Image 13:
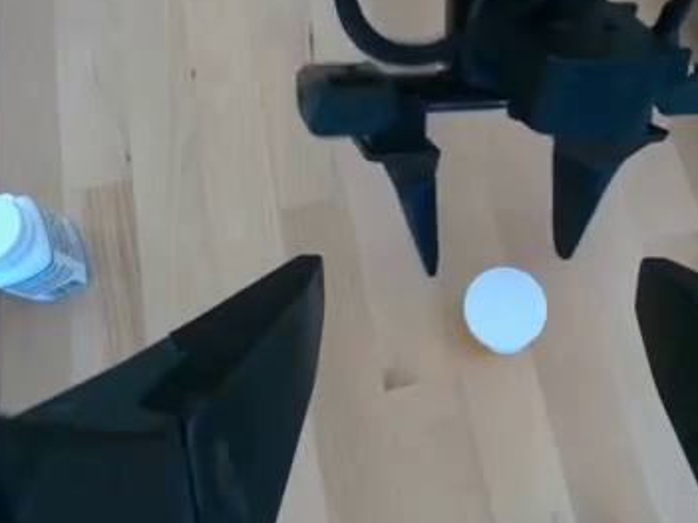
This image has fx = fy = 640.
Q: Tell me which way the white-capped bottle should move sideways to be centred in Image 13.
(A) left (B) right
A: A
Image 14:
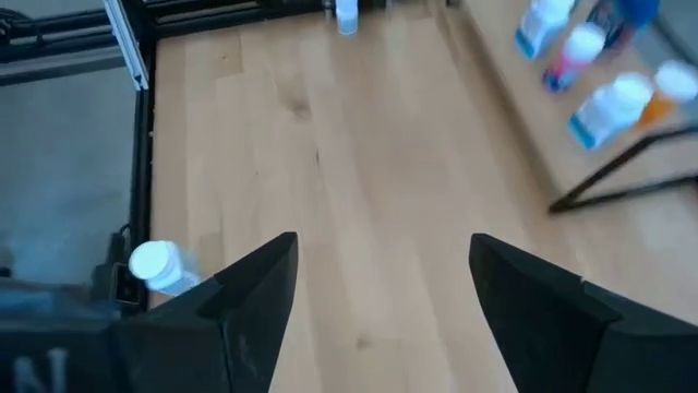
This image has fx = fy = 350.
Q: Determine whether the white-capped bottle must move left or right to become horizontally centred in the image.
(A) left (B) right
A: B
